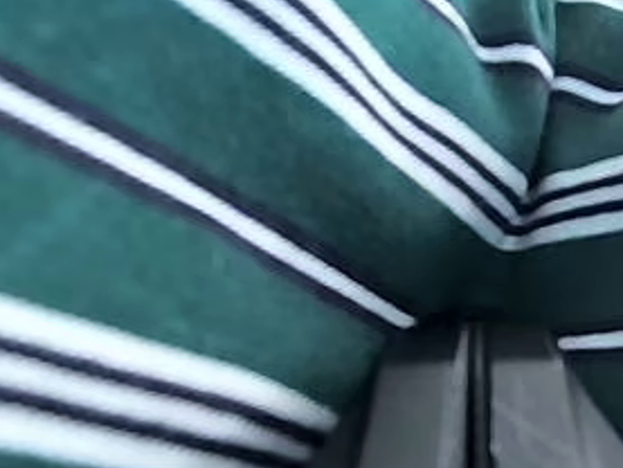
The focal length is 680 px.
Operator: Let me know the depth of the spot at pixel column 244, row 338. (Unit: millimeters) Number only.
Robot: 76
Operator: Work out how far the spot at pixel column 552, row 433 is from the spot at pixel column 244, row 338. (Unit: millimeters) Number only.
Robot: 34
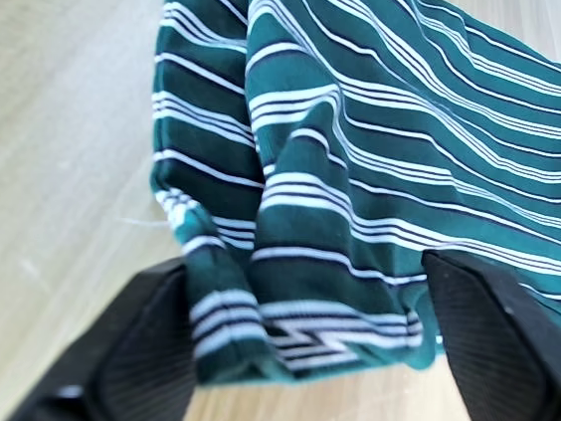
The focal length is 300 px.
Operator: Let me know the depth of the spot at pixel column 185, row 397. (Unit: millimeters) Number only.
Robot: 71
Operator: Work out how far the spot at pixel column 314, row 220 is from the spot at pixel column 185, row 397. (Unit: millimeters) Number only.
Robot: 59
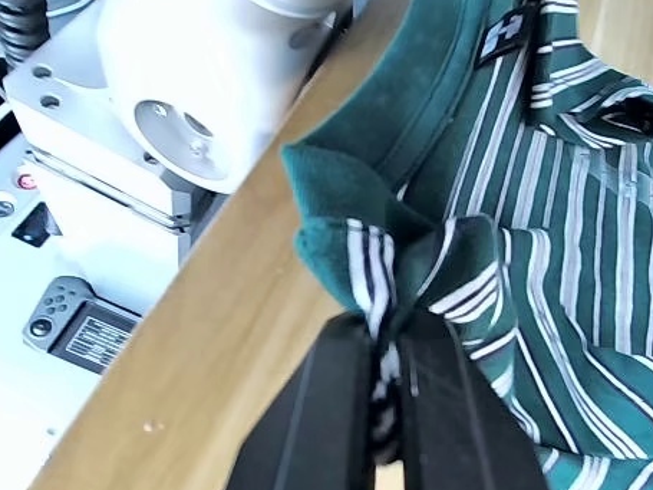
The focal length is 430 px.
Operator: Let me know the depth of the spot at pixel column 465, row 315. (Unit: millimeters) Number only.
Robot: 106
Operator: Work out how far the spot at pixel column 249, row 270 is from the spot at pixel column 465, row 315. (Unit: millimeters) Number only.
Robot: 91
